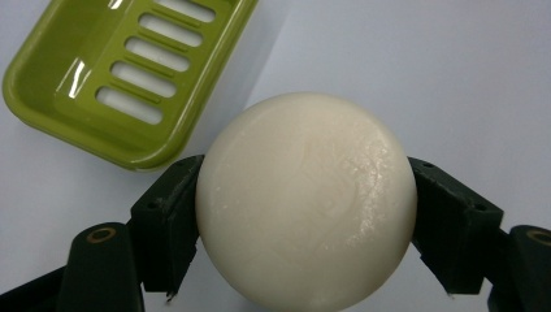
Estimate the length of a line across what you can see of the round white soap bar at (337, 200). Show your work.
Actual size ≈ 6.1 cm
Edge pixels: (196, 204), (416, 198)
Size in pixels = sqrt((416 - 196)^2 + (204 - 198)^2) = 220 px
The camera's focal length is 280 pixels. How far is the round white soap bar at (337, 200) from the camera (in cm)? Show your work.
Depth = focal length * actual size / size in pixels = 280 * 6.1 / 220 = 7.8 cm
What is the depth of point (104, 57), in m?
0.169
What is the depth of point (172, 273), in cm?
6.9
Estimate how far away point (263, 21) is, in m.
0.184
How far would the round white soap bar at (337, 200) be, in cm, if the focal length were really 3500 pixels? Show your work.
Depth = focal length * actual size / size in pixels = 3500 * 6.1 / 220 = 97.0 cm
